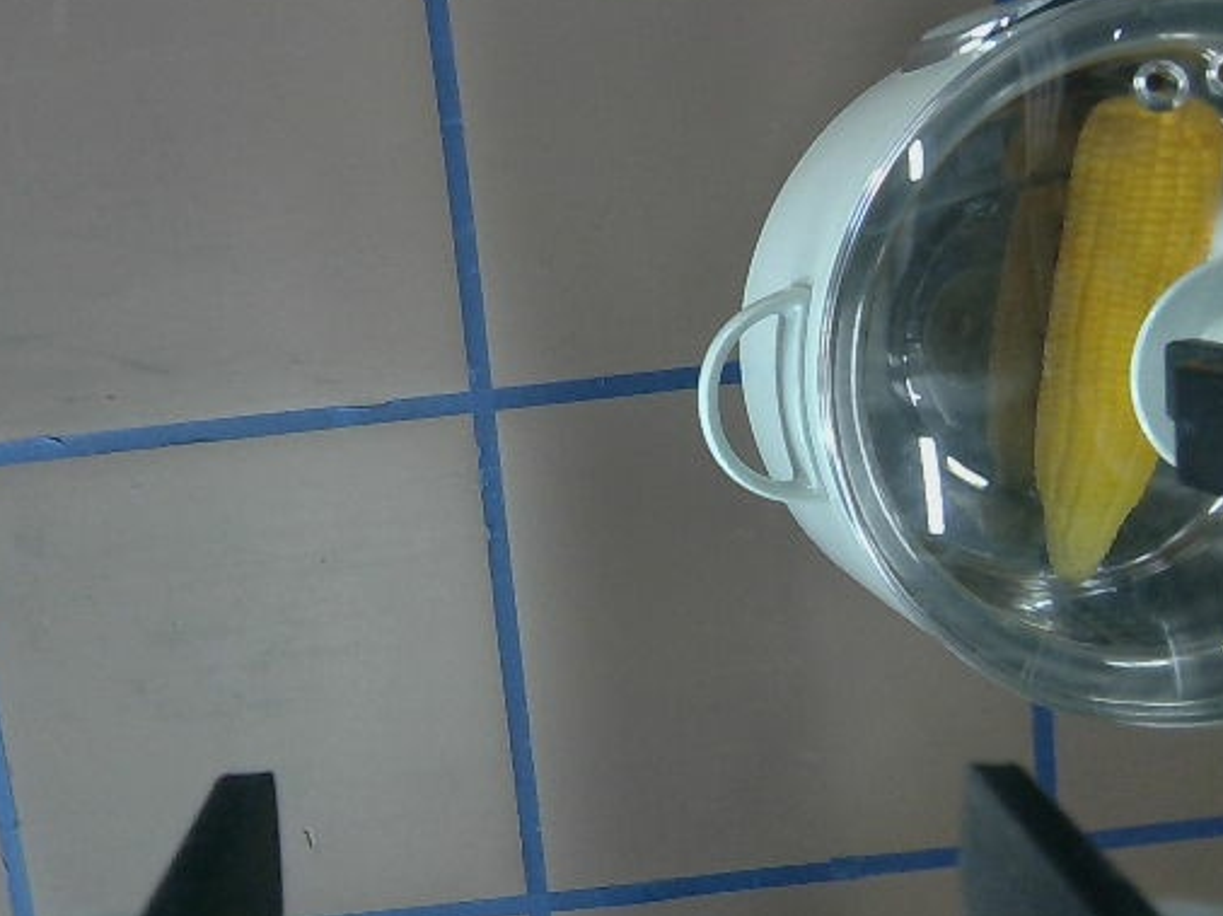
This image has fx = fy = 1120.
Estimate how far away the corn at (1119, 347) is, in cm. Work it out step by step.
True size ≈ 17.4 cm
Edges: (1082, 578), (1158, 111)
Size in the image = √((1158 - 1082)² + (578 - 111)²) = 473 px
Distance from the camera = focal length · true size / size in the image = 1120 · 17.4 / 473 = 41.2 cm
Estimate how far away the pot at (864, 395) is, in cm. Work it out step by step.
True size ≈ 22.2 cm
Edges: (994, 8), (994, 677)
Size in the image = 677 - 8 = 669 px
Distance from the camera = focal length · true size / size in the image = 1120 · 22.2 / 669 = 37.2 cm
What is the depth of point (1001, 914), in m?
0.133
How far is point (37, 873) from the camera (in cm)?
52.0
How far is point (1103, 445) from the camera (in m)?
0.409
